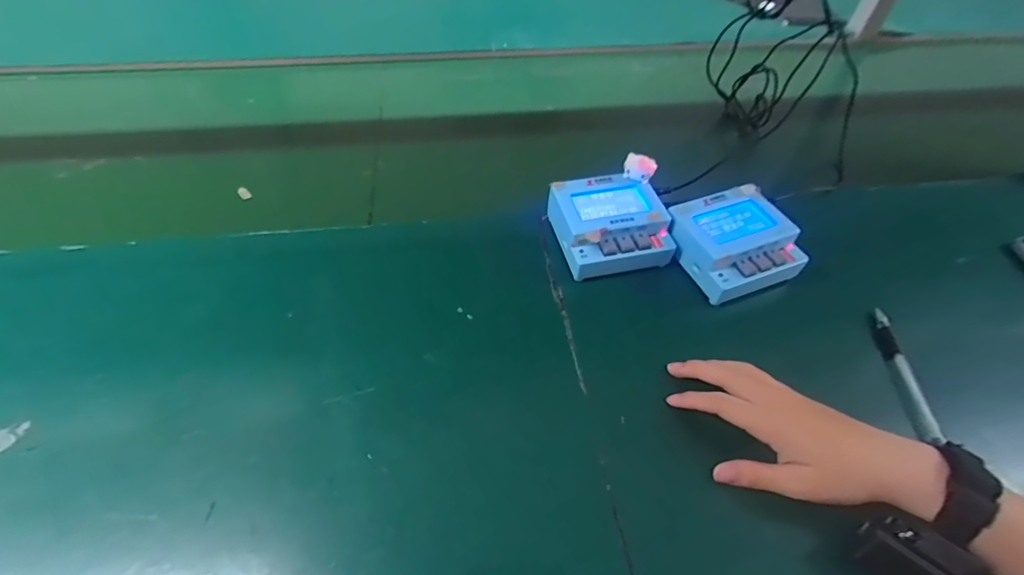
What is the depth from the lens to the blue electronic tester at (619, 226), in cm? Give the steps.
Opposite edges: (555, 234), (669, 213)
Actual span parallel to the image plane ≈ 11.7 cm
Apparent span = √((669 − 555)² + (234 − 213)²) = 116 px
Focal length ≈ 480 px
Depth = focal length × actual span ÷ apparent span = 480 × 11.7 ÷ 116 = 48.4 cm
